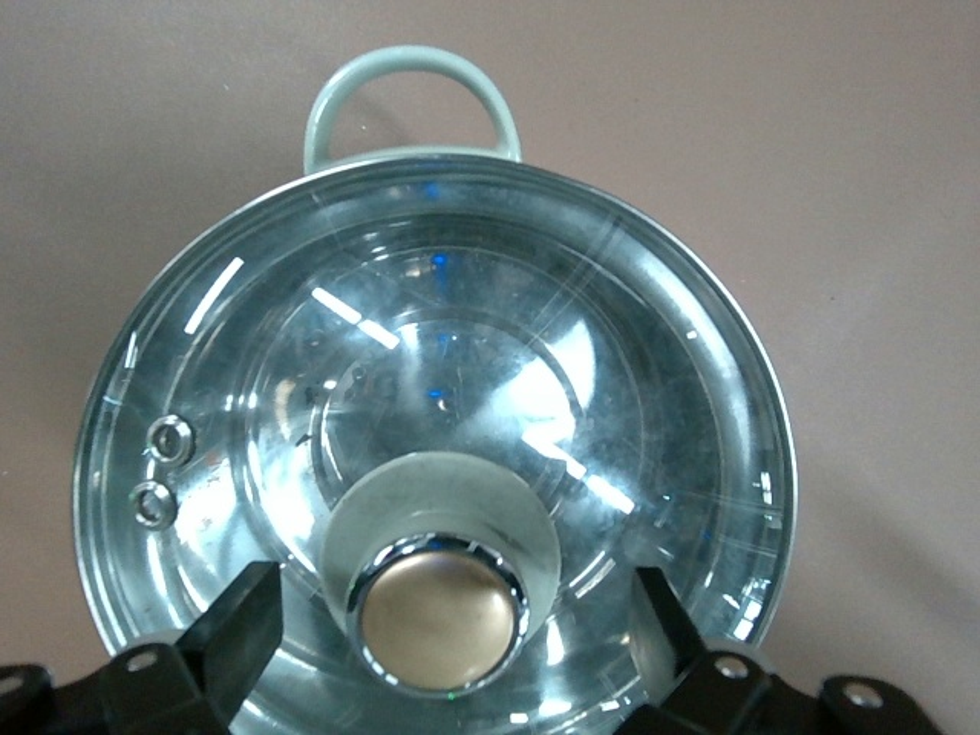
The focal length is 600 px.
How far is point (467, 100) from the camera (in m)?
0.304
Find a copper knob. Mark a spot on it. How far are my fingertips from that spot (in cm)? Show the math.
Where the fingertips would meet: at (457, 598), depth ≈ 16.4 cm
Copper knob: at (440, 608), depth ≈ 14.0 cm
Ahead = object depth - fingertip depth = 14.0 - 16.4 = -2.4 cm
Right of the fingertips ≈ -0.3 cm
Down from the fingertips ≈ -0.7 cm
Straight-line distance = √(ahead² + right² + down²) = √((-2.4)² + (-0.3)² + (-0.7)²) = 2.5 cm
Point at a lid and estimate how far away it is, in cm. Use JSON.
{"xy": [458, 354], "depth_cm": 19.3}
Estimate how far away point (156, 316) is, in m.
0.177
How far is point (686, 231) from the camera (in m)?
0.323
